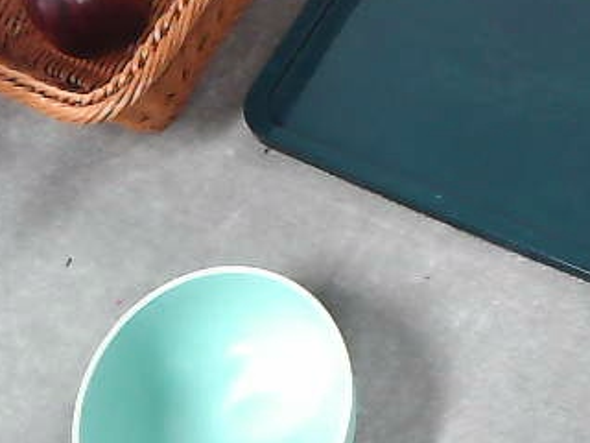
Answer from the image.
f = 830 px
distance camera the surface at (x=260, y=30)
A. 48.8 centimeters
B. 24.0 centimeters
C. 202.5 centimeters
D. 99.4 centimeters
A. 48.8 centimeters
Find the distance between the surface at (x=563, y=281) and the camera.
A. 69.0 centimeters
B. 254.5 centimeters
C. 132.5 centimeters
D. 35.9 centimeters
D. 35.9 centimeters
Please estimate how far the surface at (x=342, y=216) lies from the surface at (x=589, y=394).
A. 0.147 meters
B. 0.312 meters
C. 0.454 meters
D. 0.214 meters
A. 0.147 meters
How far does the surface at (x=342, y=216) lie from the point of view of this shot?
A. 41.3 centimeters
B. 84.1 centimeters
A. 41.3 centimeters
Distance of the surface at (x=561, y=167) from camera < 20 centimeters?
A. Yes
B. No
B. No
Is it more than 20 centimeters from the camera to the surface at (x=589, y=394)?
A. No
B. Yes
B. Yes
